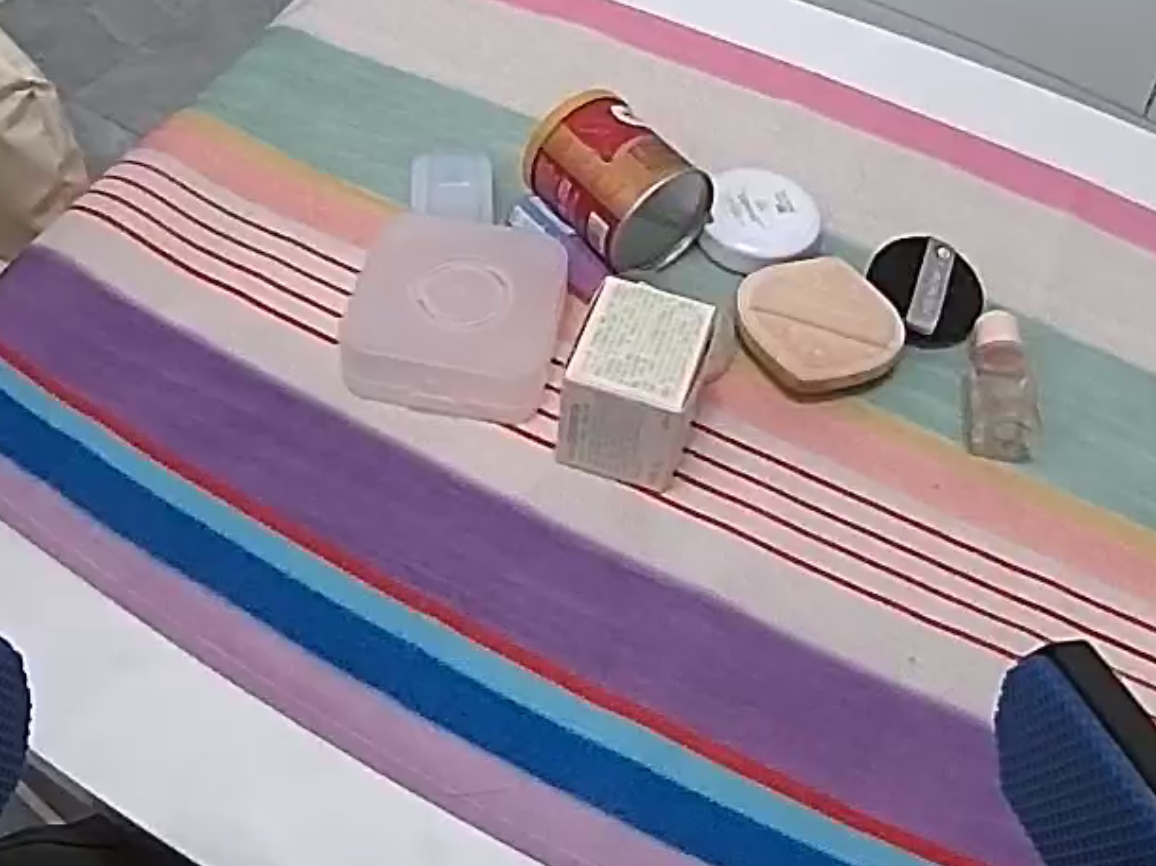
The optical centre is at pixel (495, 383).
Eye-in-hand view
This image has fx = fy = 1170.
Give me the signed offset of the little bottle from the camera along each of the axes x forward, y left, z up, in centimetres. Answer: 43.8, -19.7, -3.2
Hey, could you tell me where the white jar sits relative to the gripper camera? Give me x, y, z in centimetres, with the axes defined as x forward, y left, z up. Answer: 49.9, -11.1, 3.9
